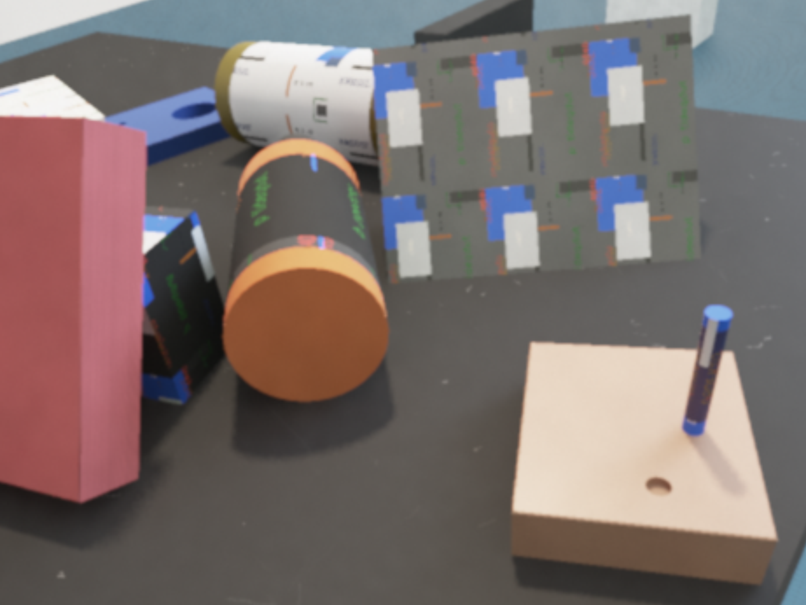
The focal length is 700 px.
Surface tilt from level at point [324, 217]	25°
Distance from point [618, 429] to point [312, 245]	12.7 cm
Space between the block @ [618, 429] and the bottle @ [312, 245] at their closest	5.4 cm
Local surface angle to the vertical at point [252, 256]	60°
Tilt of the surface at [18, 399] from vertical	31°
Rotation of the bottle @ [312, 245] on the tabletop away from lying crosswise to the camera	82°
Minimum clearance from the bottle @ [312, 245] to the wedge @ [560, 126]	0.9 cm
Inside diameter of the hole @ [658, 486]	0.7 cm
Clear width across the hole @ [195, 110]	3.7 cm
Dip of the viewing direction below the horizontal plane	34°
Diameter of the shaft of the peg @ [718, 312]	0.7 cm
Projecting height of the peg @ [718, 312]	4.5 cm
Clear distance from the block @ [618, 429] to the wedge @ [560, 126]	8.3 cm
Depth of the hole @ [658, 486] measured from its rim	0.3 cm
